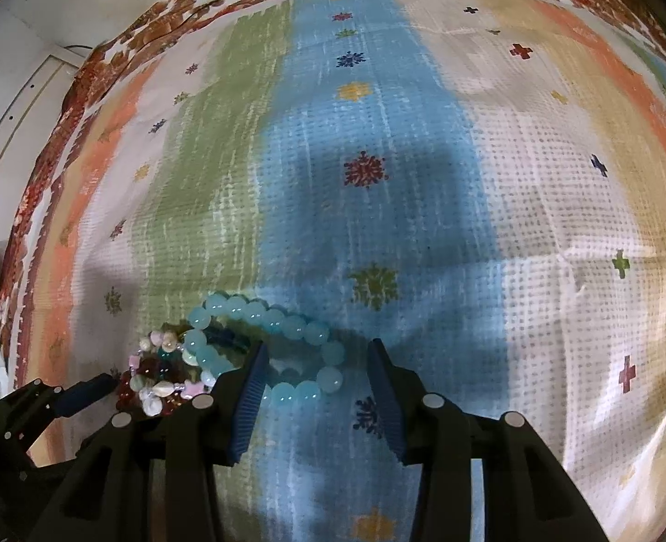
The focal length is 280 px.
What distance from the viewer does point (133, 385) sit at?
0.421 feet

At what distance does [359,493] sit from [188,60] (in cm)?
45.6

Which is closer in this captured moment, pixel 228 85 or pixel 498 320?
pixel 498 320

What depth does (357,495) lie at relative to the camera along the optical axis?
0.097 meters

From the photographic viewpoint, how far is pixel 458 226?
0.118 meters

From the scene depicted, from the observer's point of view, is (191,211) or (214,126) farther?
(214,126)

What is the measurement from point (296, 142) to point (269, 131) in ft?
0.082

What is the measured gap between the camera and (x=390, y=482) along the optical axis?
0.096 metres

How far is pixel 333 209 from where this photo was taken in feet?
0.448

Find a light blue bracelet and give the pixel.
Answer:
(294, 327)

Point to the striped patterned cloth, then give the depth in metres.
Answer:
[412,212], 0.126 metres

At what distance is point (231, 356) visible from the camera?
0.426 feet

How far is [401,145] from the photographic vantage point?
0.135 m

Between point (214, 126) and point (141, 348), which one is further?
point (214, 126)

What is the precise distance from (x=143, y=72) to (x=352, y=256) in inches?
19.56

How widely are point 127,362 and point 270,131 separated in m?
0.183

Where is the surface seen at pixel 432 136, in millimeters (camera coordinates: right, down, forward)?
(54, -72, 132)

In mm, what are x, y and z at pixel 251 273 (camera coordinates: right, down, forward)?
(-41, 1, 139)

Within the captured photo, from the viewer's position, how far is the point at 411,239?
0.123 m
